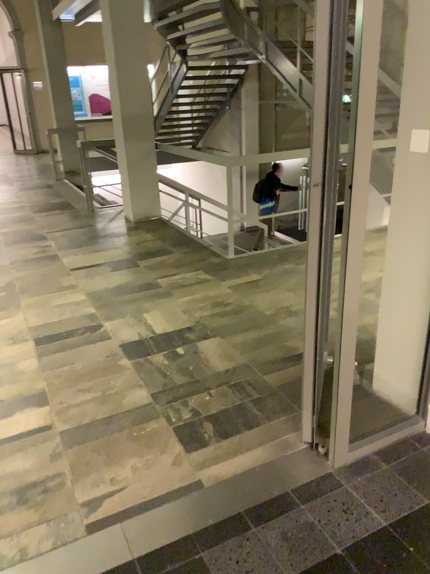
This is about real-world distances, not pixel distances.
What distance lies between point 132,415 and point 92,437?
0.22 meters

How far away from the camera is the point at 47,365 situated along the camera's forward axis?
273cm

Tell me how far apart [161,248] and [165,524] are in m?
3.28

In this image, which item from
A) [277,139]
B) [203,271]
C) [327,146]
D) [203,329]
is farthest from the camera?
[277,139]

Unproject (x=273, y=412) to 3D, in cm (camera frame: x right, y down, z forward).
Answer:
(28, 62, 222)

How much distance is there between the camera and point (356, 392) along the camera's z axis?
2324mm

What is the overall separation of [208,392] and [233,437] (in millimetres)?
366

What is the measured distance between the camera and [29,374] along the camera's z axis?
104 inches

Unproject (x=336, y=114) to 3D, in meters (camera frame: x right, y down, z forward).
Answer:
(0.39, -0.53, 1.51)

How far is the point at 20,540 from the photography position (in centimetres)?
163

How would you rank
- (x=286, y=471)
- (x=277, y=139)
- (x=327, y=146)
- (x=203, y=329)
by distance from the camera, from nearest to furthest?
(x=327, y=146) < (x=286, y=471) < (x=203, y=329) < (x=277, y=139)

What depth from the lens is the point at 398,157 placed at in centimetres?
161

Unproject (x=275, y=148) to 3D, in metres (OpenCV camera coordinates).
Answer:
(0.57, -1.22, 4.38)

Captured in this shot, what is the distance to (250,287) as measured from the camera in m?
3.68

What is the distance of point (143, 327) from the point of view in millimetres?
3125

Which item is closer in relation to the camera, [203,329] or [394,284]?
[394,284]

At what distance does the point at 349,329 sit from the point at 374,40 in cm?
90

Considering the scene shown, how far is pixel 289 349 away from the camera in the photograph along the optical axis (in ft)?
9.02

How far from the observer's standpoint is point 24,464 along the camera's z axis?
1.97 meters

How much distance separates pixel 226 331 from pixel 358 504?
4.79ft

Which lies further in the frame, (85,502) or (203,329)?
(203,329)

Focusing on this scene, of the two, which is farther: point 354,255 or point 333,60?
point 354,255

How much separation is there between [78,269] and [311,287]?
295 cm
